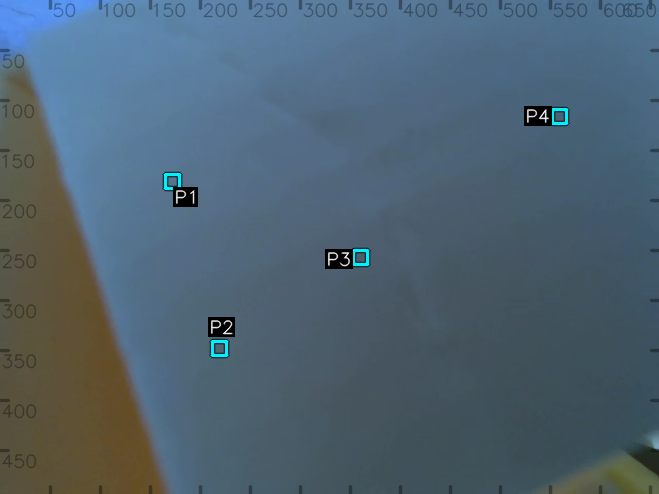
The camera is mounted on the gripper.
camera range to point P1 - 13.7 centimeters.
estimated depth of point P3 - 12.0 centimeters.
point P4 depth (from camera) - 12.7 centimeters.
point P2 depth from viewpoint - 11.8 centimeters.
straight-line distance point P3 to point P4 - 7.8 centimeters.
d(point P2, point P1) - 5.9 centimeters.
